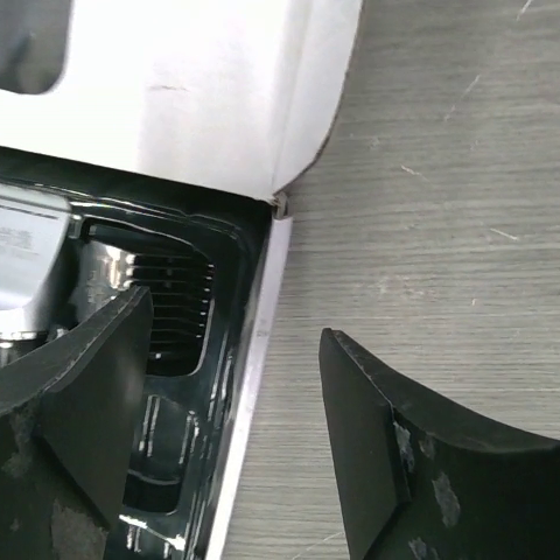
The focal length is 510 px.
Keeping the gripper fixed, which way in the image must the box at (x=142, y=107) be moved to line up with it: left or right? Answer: right
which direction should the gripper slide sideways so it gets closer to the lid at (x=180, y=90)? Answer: left
